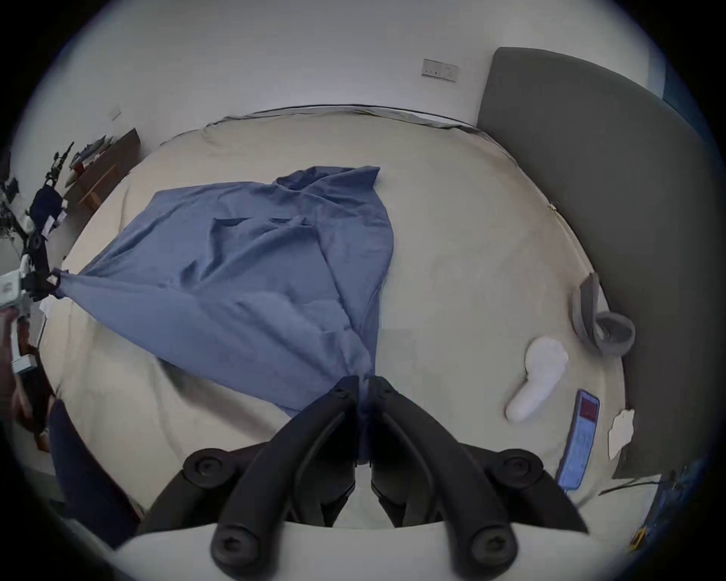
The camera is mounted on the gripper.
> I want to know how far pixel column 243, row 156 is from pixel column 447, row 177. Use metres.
About 0.569m
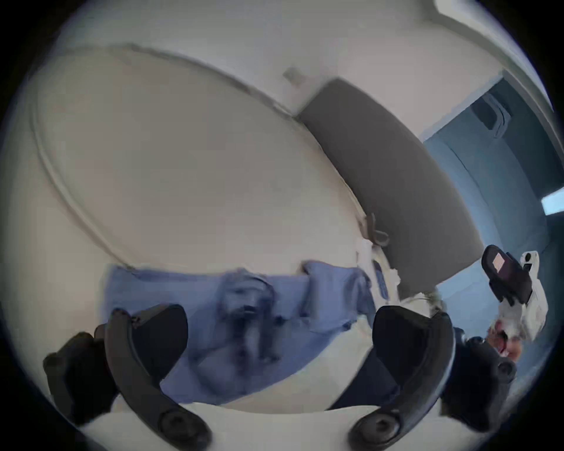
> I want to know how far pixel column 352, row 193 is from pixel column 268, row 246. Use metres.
About 0.743m
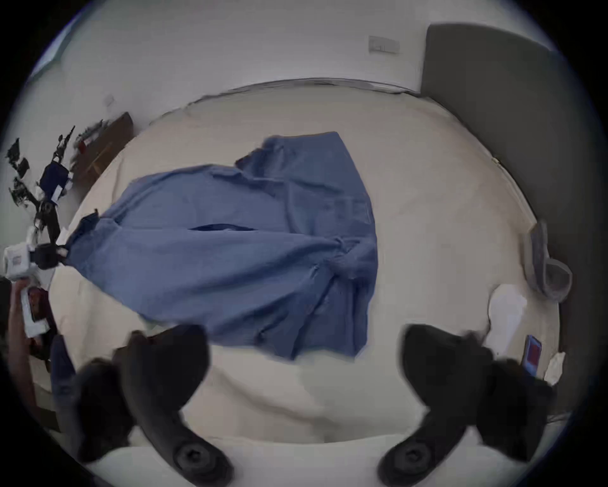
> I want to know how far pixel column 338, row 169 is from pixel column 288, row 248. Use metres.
About 0.178m
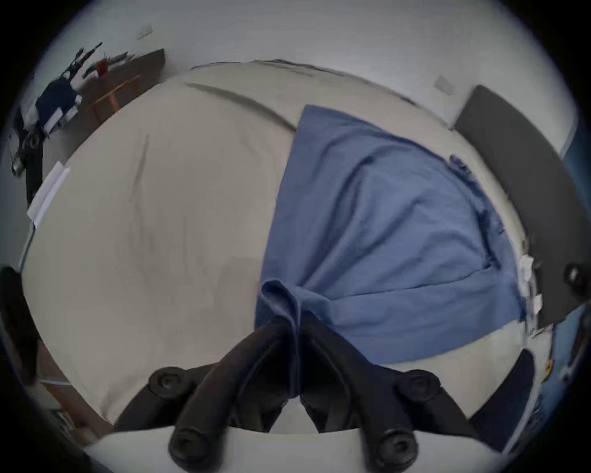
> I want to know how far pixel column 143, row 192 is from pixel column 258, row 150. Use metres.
About 0.166m
